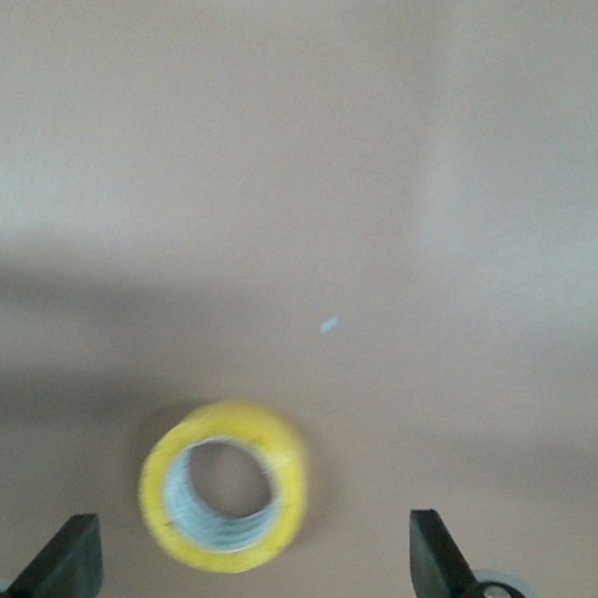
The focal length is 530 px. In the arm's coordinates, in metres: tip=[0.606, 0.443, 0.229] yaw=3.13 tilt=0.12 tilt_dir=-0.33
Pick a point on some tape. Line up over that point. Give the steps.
Tape: pixel (223, 485)
Where the gripper would land: (309, 383)
Error right in the picture ≈ -0.067 m
Error up in the picture ≈ -0.080 m
Picture right, in the arm's axes = (cos(yaw), sin(yaw)) = (cos(3.13), sin(3.13)) = (-1.000, 0.012)
Picture up, in the arm's axes = (-sin(yaw), cos(yaw)) = (-0.012, -1.000)
Move = error right × picture right + error up × picture up = -0.067 × (-1.000, 0.012) + (-0.080) × (-0.012, -1.000) = (0.068, 0.079) m
Target = tip + move = (0.606, 0.443) + (0.068, 0.079) = (0.674, 0.522) m
Distance to move = √(0.068² + 0.079²) = 0.104 m
Lined up to begin with (within 0.02 m)? 0.104 ≥ 0.02, so no
